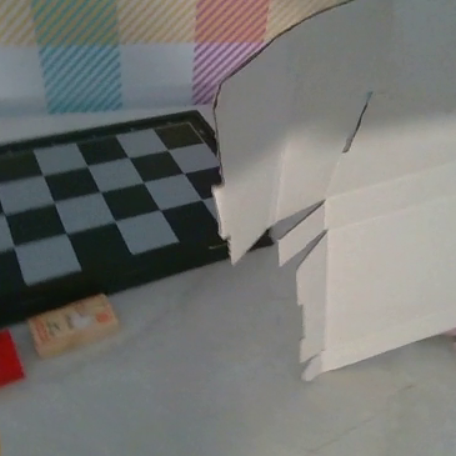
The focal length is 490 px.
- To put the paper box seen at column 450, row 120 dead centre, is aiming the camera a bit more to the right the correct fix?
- yes
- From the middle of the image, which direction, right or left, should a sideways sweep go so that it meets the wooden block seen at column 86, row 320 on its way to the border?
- left
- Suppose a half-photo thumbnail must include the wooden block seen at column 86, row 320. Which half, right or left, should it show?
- left
